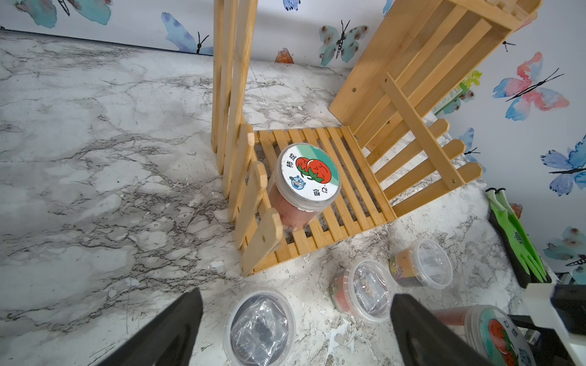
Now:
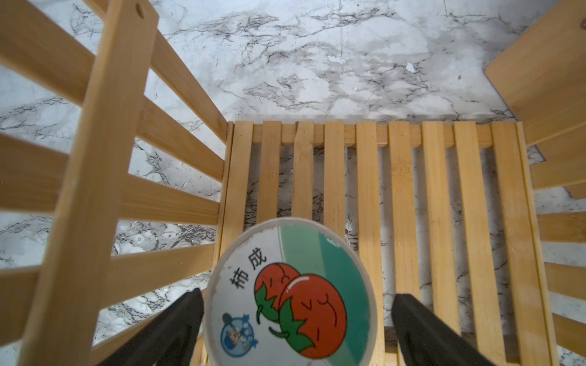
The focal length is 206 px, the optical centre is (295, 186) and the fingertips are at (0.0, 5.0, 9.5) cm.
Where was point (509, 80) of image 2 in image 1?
[339, 111]
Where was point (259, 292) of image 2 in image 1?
[298, 167]
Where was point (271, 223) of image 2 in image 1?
[291, 145]
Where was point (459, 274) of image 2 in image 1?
[353, 188]
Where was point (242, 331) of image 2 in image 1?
[298, 181]
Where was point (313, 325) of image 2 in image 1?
[321, 174]
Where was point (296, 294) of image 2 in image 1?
[311, 165]
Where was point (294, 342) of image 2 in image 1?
[317, 180]
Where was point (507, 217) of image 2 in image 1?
[357, 160]
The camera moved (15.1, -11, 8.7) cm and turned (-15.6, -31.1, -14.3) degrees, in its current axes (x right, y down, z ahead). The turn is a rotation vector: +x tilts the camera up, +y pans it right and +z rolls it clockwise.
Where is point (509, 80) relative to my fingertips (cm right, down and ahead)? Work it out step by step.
In image 1: (339, 111)
Lens distortion: small, but non-square pixels can throw off triangulation
Depth ≈ 18.9 cm
Right of the camera ≈ 19.7 cm
Down from the camera ≈ -9.2 cm
Offset = (right, down, depth) − fingertips = (19.7, -9.2, 18.9) − (0.0, 5.0, 9.5) = (19.7, -14.2, 9.4) cm
Between the fingers? no
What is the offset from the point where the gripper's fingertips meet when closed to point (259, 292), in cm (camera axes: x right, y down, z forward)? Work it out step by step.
In image 1: (298, 167)
Lens distortion: small
Corrected for the turn = (298, 167) rotated by (15.6, 31.1, 14.3) degrees = (443, 115)
Disparity in x = 443 − 259 = 184 px
Pixels from centre = 443 − 295 = 148 px
Depth = (focal length × move right − pixels from centre × move ahead) / disparity = (206 × 15.1 − 148 × 8.7) / 184 = (3110.6 − 1287.6) / 184 = 1823 / 184 = 9.9 cm
Right of the camera ≈ -1.8 cm
Down from the camera ≈ 4.8 cm
Offset = (right, down, depth) − fingertips = (-1.8, 4.8, 9.9) − (0.0, 5.0, 9.5) = (-1.8, -0.2, 0.4) cm
Between the fingers? yes
